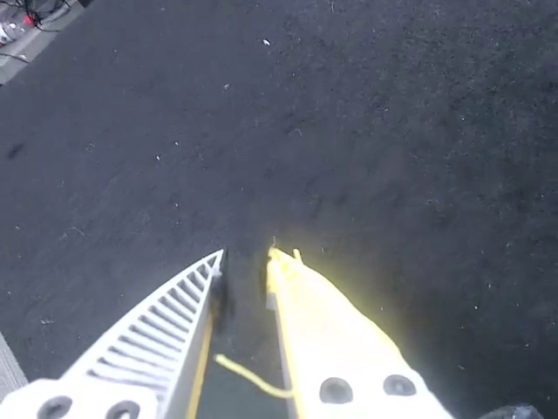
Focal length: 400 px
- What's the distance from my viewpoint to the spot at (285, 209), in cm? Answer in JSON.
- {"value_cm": 24.3}
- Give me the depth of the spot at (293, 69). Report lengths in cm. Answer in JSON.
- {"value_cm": 27.2}
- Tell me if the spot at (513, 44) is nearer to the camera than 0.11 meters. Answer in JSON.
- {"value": false}
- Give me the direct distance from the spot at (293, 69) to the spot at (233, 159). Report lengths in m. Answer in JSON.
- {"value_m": 0.075}
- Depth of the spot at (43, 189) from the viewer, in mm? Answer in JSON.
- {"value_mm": 296}
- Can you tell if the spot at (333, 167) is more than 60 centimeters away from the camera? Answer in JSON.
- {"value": false}
